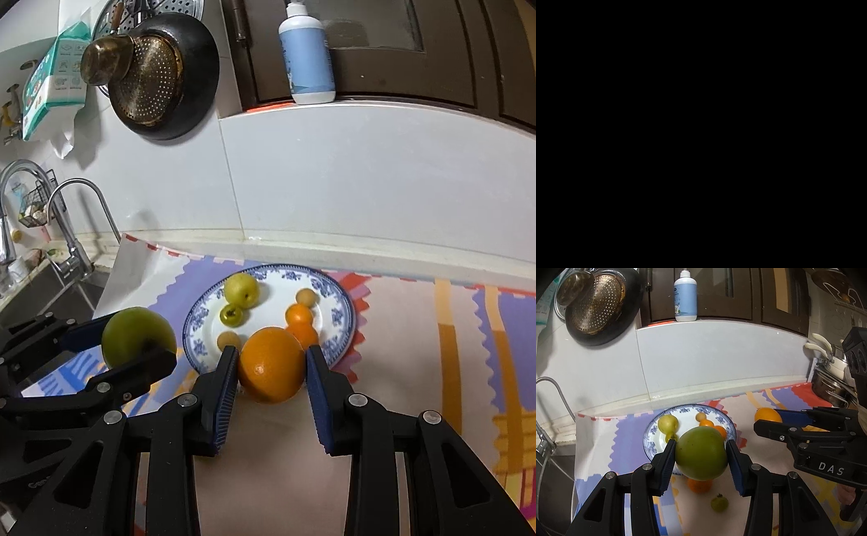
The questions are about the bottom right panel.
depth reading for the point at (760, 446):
265 mm.
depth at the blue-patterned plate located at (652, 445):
265 mm.
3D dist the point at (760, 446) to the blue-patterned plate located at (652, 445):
244 mm.
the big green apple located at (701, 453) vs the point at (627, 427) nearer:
The big green apple located at (701, 453).
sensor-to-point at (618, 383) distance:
313 mm.
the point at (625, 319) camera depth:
213 mm.
